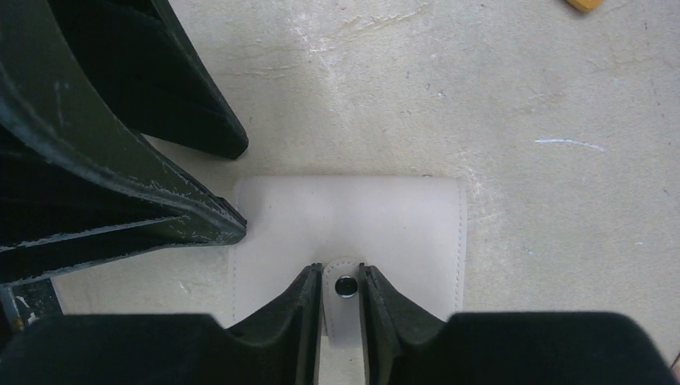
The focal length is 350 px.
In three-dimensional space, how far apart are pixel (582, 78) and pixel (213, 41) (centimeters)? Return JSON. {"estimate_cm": 18.2}
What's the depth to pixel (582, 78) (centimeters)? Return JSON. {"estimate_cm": 17.2}
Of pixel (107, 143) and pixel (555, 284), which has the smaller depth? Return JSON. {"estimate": "pixel (107, 143)"}
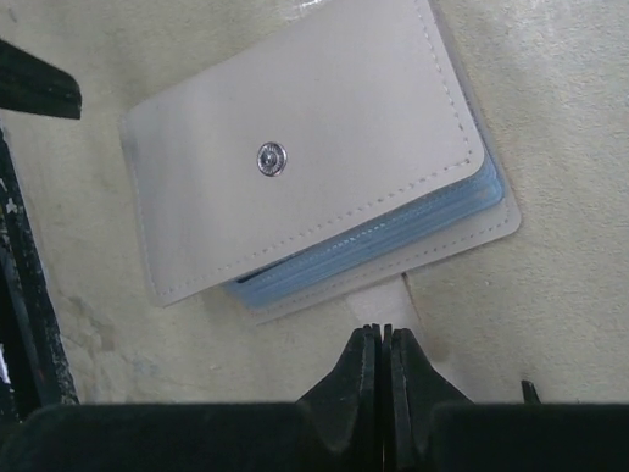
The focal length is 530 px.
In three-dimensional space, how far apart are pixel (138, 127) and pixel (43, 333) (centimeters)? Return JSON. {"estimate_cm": 13.0}
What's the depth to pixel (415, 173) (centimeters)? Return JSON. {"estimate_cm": 12.2}
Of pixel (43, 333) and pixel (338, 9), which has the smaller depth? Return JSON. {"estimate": "pixel (338, 9)"}
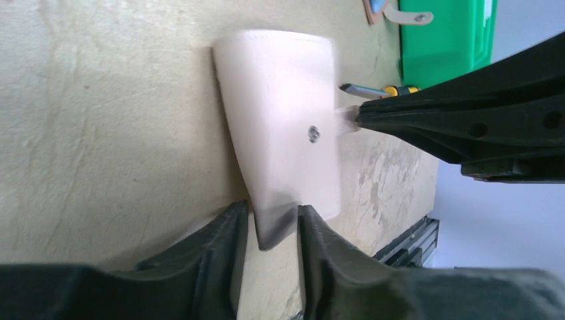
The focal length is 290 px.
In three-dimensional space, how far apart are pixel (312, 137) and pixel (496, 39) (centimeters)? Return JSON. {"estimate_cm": 70.4}
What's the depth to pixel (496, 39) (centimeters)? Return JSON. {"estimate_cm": 63.2}
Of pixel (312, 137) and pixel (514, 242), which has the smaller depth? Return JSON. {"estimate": "pixel (312, 137)"}
